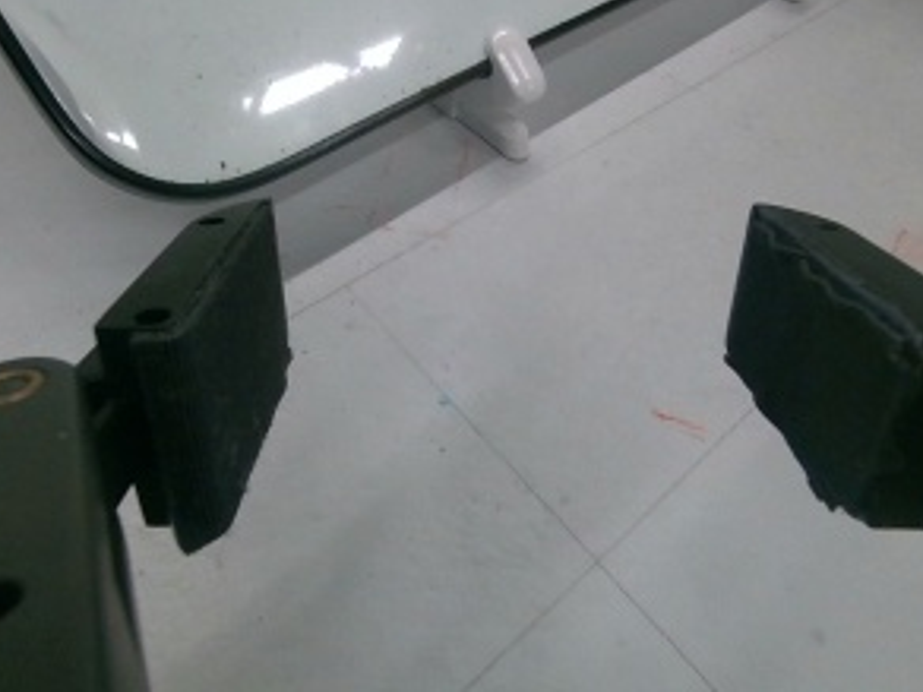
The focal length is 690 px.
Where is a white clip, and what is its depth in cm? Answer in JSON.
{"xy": [485, 105], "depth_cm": 21.0}
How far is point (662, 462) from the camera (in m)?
0.16
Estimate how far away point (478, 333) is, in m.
0.18
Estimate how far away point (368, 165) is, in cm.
21.2
